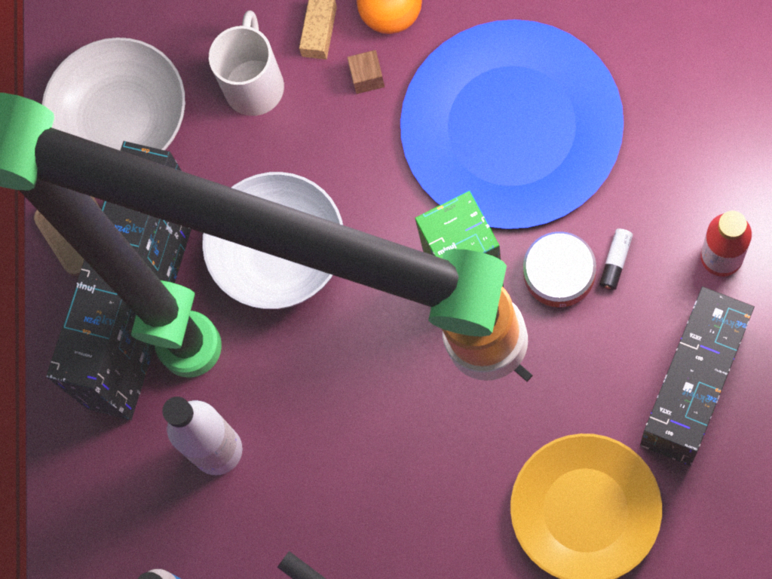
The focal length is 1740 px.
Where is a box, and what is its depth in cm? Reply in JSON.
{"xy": [696, 376], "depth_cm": 191.9}
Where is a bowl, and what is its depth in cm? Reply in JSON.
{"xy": [117, 94], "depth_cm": 217.0}
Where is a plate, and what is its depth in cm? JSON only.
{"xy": [586, 507], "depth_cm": 197.9}
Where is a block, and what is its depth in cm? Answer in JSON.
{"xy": [366, 71], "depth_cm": 211.3}
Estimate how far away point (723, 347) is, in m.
1.925
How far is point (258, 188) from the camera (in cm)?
208.3
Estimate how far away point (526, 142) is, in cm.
210.3
